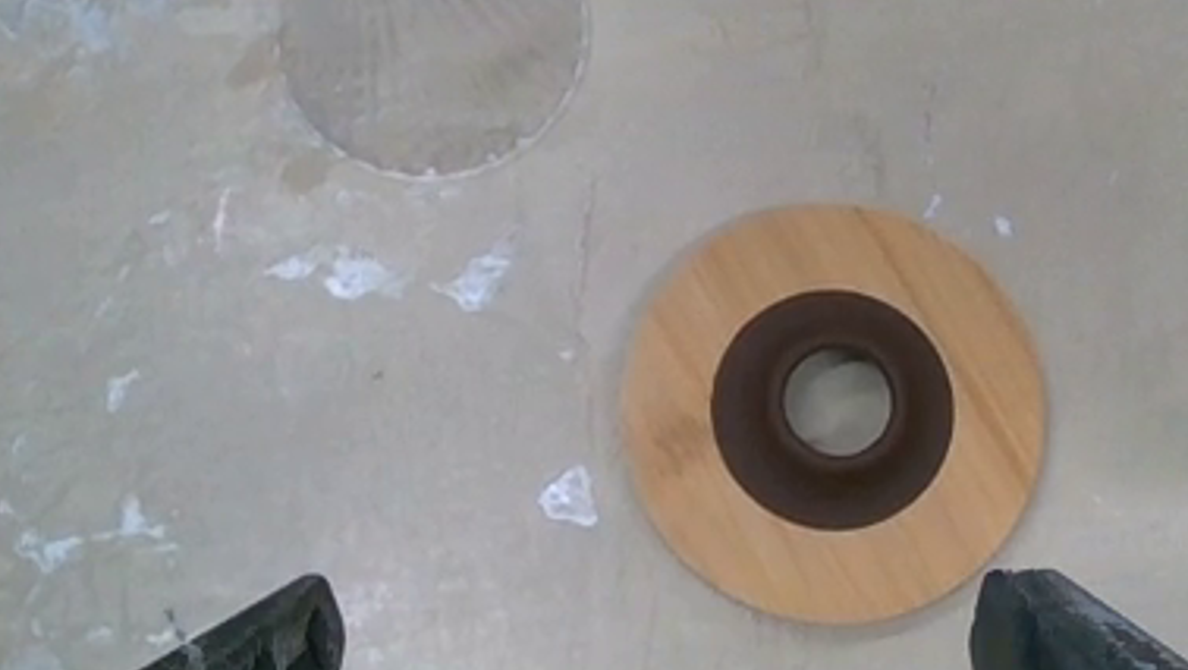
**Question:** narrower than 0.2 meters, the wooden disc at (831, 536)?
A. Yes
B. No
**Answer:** A. Yes

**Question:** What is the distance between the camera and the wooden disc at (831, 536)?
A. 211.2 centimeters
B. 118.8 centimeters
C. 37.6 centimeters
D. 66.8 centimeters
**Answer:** C. 37.6 centimeters

